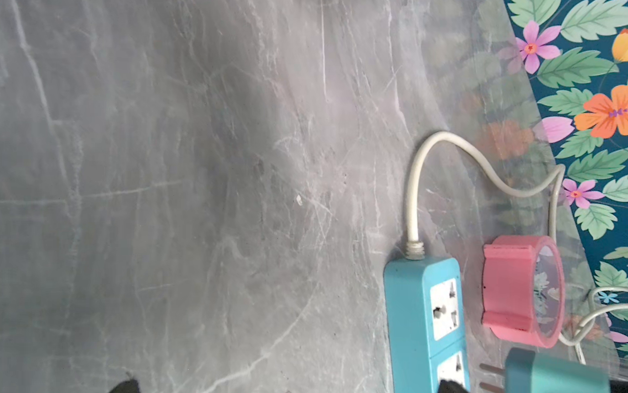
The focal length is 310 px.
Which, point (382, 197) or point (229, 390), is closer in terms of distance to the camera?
point (229, 390)

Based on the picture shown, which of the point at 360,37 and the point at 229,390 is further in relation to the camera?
the point at 360,37

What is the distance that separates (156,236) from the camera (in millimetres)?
129

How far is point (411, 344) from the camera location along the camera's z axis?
0.207m

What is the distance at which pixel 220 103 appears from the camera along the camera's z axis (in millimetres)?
157

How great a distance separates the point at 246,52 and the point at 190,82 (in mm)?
38

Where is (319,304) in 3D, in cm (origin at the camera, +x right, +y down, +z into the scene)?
(0.3, 6.2, 18.2)

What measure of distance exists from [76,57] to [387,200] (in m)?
0.195

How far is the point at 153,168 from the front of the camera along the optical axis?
5.21 inches

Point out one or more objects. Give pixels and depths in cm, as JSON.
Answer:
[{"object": "pink alarm clock", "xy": [519, 293], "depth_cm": 29.2}]

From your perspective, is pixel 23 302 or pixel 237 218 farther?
pixel 237 218

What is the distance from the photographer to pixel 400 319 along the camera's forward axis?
21.2cm

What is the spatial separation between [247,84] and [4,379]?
15.3 cm

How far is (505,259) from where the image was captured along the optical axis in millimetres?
307

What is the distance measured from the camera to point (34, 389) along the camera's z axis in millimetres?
97

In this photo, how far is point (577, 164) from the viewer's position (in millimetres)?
496

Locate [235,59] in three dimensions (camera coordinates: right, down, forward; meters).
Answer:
(-0.042, -0.067, 0.166)

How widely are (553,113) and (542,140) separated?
0.037 m
